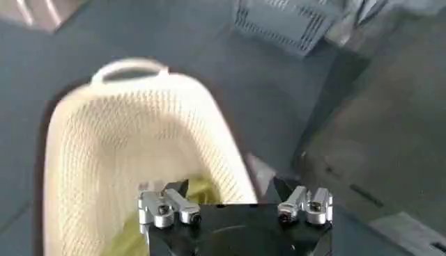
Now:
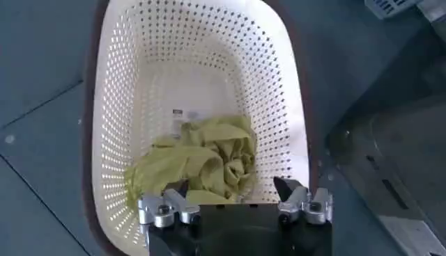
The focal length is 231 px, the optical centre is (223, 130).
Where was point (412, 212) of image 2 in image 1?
[390, 207]
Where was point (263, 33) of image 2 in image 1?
[192, 100]
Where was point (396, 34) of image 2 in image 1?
[318, 65]
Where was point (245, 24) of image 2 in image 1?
[177, 98]
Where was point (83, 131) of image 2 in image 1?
[34, 224]
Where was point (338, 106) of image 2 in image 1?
[291, 135]
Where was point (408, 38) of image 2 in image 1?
[329, 65]
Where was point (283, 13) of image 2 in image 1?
[200, 79]
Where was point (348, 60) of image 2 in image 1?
[287, 96]
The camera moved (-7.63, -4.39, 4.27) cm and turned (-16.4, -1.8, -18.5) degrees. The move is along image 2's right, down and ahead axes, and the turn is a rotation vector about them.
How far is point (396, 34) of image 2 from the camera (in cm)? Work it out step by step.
Match in image 1: (318, 65)
Lens distortion: small
Without the rotation = (318, 65) rotated by (16.4, 1.8, 18.5) degrees = (367, 26)
Shift in x = 367 - 396 = -29 px
Pixels from centre = 367 - 223 = 144 px
Depth = (focal length * move right - pixels from centre * move ahead) / shift = (231 * (-7.63) - 144 * 4.27) / (-29) = (-1762.53 - 614.88) / (-29) = -2377.41 / (-29) = 82.0 cm
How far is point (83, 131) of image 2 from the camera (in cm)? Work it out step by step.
Match in image 1: (34, 224)
Lens distortion: small
Without the rotation = (34, 224) rotated by (16.4, 1.8, 18.5) degrees = (43, 95)
Shift in x = 43 - 83 = -40 px
Pixels from centre = 43 - 223 = -180 px
Depth = (focal length * move right - pixels from centre * move ahead) / shift = (231 * (-7.63) - (-180) * 4.27) / (-40) = (-1762.53 - (-768.6)) / (-40) = -993.93 / (-40) = 24.8 cm
